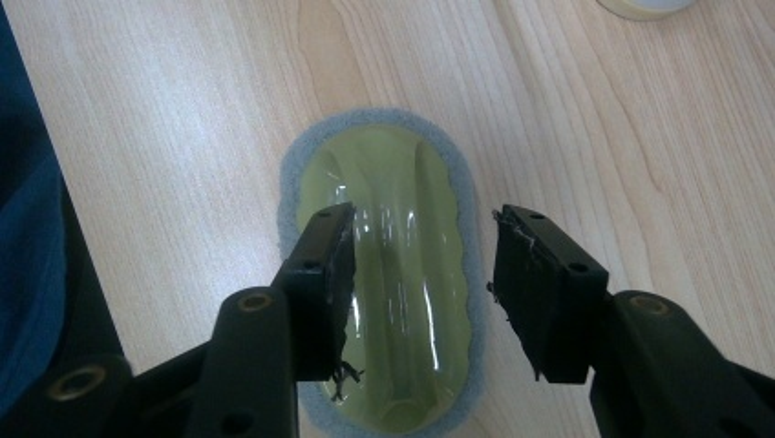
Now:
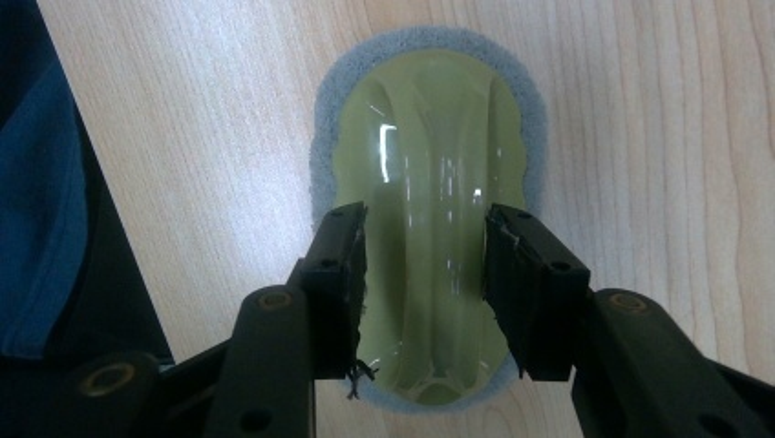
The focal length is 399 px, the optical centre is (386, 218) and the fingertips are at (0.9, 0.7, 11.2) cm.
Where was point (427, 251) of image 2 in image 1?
[377, 283]
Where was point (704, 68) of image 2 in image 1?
[588, 126]
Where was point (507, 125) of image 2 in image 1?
[436, 177]
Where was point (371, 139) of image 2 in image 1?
[329, 198]
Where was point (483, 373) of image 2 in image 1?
[446, 396]
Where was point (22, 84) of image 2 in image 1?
[12, 185]
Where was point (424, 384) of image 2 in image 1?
[387, 406]
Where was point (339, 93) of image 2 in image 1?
[298, 164]
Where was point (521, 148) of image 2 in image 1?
[452, 196]
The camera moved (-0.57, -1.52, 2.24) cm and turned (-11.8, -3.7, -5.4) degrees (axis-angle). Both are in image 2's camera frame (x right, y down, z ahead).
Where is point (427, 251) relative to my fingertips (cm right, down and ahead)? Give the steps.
In image 1: (377, 283)
Lens distortion: small
With the camera's turn undone = (377, 283) rotated by (11.8, 3.7, 5.4) degrees = (401, 200)
Shift in y = 200 - 251 = -51 px
Pixels from centre = 200 - 218 = -18 px
Depth = (focal length * move down - pixels from centre * move ahead) / shift = (399 * (-1.52) - (-18) * 2.24) / (-51) = (-606.48 - (-40.32)) / (-51) = -566.16 / (-51) = 11.1 cm
Right of the camera = (x - centre x) * depth / focal length = (427 - 386) * 11.1 / 399 = 1.1 cm
Down from the camera = (y - centre y) * depth / focal length = (251 - 218) * 11.1 / 399 = 0.9 cm
Offset = (right, down, depth) - fingertips = (1.1, 0.9, 11.1) - (0.9, 0.7, 11.2) = (0.2, 0.2, -0.1) cm
Between the fingers? yes
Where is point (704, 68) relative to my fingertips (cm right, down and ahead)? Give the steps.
In image 1: (588, 126)
Lens distortion: small
With the camera's turn undone = (588, 126) rotated by (11.8, 3.7, 5.4) degrees = (650, 52)
Shift in x = 650 - 704 = -54 px
Pixels from centre = 650 - 386 = 264 px
Depth = (focal length * move right - pixels from centre * move ahead) / shift = (399 * (-0.57) - 264 * 2.24) / (-54) = (-227.43 - 591.36) / (-54) = -818.79 / (-54) = 15.2 cm
Right of the camera: about 12.3 cm
Down from the camera: about -5.8 cm
Offset = (right, down, depth) - fingertips = (12.3, -5.8, 15.2) - (0.9, 0.7, 11.2) = (11.4, -6.5, 4.0) cm
Between the fingers? no
